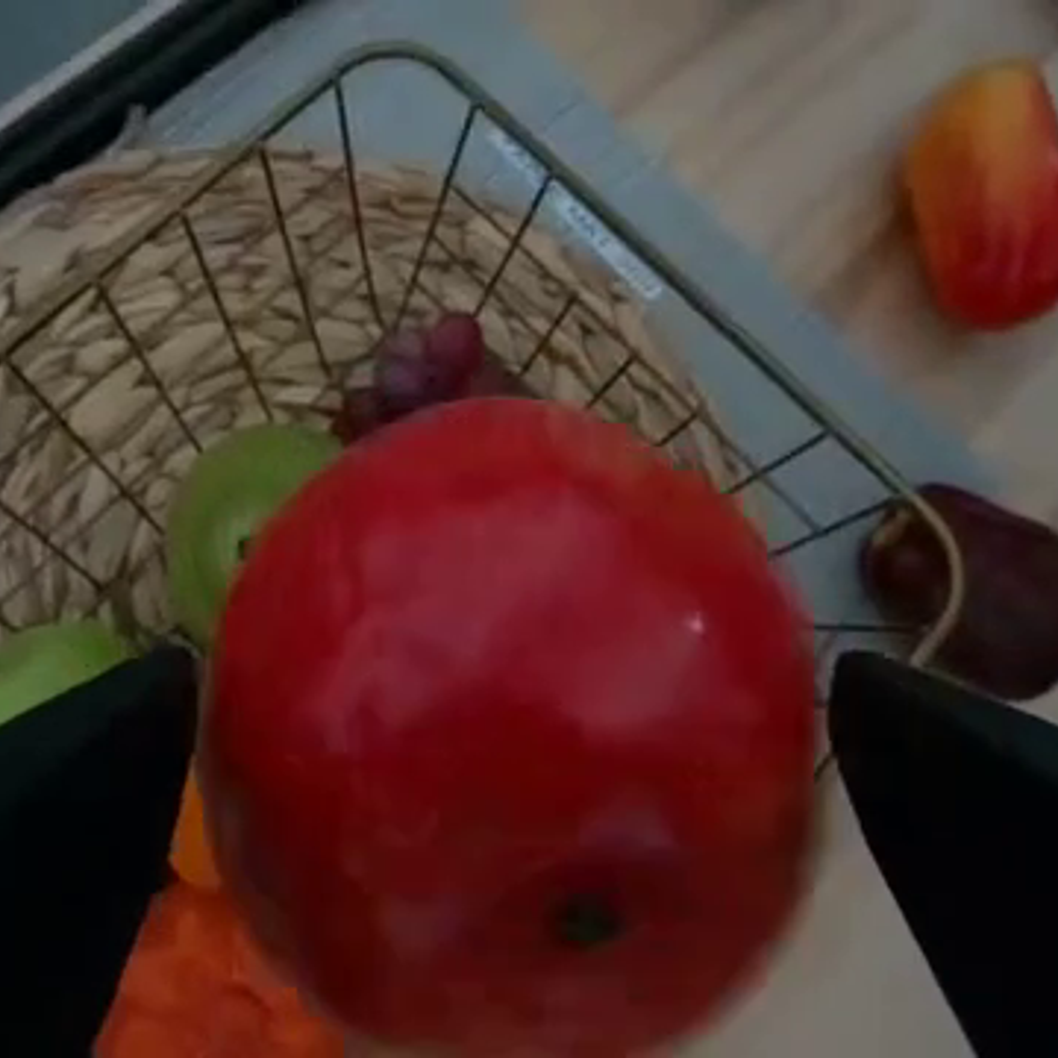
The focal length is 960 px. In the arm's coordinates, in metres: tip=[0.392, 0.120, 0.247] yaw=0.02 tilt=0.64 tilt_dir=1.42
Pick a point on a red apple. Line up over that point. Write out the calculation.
Red apple: pixel (509, 721)
Going straight down, the gripper lands at: (532, 703)
Offset right in the picture ≈ -0.007 m
Offset up in the picture ≈ -0.004 m
Picture right, in the arm's axes = (cos(yaw), sin(yaw)) = (cos(0.02), sin(0.02)) = (1.000, 0.020)
Picture up, in the arm's axes = (-sin(yaw), cos(yaw)) = (-0.020, 1.000)
Move = offset right × picture right + offset up × picture up = -0.007 × (1.000, 0.020) + (-0.004) × (-0.020, 1.000) = (-0.007, -0.004) m
Goal = tip + move = (0.392, 0.120) + (-0.007, -0.004) = (0.385, 0.116) m
Distance to move = √((-0.007)² + (-0.004)²) = 0.008 m
Lined up already (within 0.02 m)? 0.008 < 0.02, so yes
